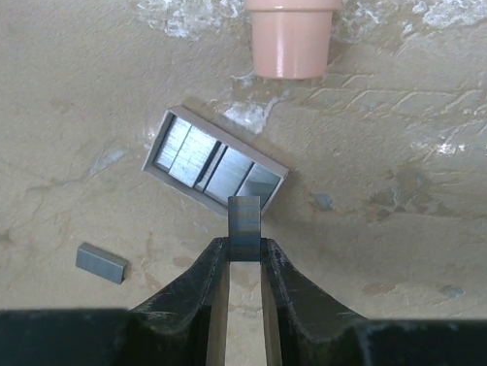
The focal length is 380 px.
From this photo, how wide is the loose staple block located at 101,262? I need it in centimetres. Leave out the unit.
1.4
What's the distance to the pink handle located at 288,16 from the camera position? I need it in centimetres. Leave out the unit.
11.3
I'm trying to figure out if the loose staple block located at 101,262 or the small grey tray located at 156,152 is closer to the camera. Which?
small grey tray
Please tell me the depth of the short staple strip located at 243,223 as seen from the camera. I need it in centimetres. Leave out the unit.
14.9
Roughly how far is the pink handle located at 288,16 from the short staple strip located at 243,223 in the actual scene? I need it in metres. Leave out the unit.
0.074
